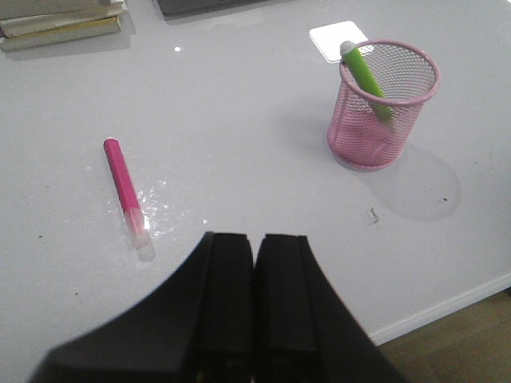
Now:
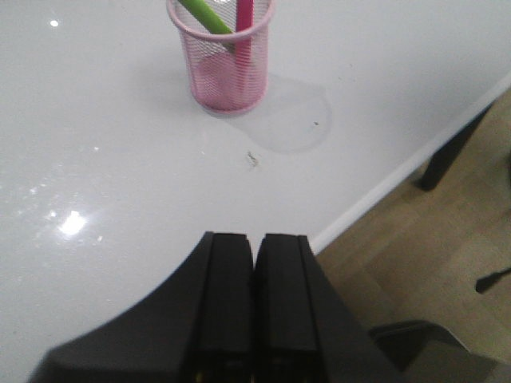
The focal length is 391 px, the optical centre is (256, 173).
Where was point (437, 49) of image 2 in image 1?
out of view
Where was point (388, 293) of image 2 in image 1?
out of view
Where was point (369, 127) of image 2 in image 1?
[499, 217]
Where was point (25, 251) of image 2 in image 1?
[158, 241]
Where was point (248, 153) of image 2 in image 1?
[371, 209]
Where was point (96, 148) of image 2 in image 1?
[233, 168]
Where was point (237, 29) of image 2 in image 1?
[391, 95]
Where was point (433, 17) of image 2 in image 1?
out of view
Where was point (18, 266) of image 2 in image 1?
[149, 252]
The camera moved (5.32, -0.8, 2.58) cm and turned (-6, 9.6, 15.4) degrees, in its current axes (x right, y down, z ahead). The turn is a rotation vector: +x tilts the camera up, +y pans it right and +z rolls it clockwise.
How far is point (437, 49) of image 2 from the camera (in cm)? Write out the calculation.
In image 1: out of view, so can't triangulate
Estimated depth ≈ 43.2 cm
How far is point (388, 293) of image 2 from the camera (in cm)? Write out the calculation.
In image 1: out of view, so can't triangulate
Estimated depth ≈ 103.0 cm
